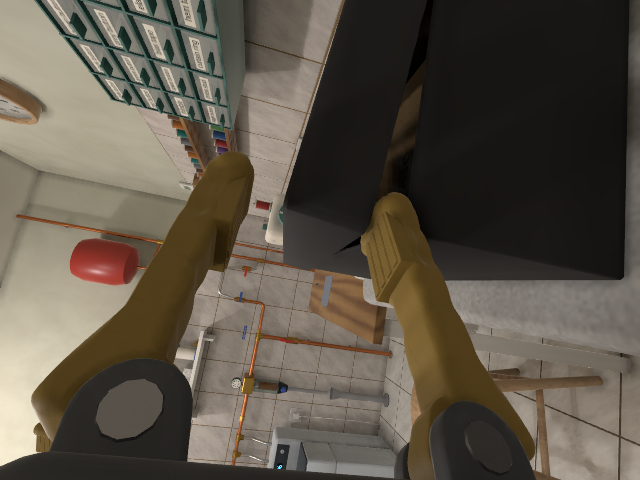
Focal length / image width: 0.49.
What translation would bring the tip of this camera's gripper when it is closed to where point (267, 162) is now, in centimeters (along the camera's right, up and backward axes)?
(-19.9, 28.5, -111.9)

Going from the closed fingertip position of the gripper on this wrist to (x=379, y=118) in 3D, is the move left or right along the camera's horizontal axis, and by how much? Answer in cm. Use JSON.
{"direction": "right", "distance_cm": 2.9}

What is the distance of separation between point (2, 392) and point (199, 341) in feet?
3.75

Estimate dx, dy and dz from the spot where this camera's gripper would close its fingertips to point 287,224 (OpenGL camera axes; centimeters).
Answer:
(-1.3, -0.6, -2.6)

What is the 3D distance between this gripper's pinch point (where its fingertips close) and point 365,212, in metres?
0.02

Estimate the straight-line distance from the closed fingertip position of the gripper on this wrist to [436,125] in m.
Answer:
0.07

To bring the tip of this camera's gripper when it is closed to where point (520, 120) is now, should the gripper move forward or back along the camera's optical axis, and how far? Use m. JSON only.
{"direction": "forward", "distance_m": 0.020}

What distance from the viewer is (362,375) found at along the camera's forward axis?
90.78 inches

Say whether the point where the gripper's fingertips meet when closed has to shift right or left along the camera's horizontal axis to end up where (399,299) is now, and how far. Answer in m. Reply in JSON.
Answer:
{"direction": "right", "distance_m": 0.030}

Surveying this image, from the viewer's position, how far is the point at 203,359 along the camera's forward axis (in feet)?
6.93

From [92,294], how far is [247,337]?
99.9 cm

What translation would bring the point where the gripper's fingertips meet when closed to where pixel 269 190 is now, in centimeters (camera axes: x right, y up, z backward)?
(-25.0, 23.4, -149.3)

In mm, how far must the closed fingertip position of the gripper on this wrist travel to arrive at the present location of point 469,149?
77

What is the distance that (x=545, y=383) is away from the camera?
94.2cm

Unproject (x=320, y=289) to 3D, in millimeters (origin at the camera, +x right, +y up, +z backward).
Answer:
(2, -217, -1423)

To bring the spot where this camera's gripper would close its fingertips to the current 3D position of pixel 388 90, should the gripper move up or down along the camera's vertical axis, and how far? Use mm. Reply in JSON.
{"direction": "up", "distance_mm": 51}

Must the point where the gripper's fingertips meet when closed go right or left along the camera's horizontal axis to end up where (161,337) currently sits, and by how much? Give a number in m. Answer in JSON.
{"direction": "left", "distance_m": 0.028}

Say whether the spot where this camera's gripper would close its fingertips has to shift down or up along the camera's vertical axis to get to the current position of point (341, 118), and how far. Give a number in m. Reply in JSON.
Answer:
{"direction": "up", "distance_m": 0.037}

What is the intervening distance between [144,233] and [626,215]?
7.768ft

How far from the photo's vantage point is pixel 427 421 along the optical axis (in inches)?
2.81
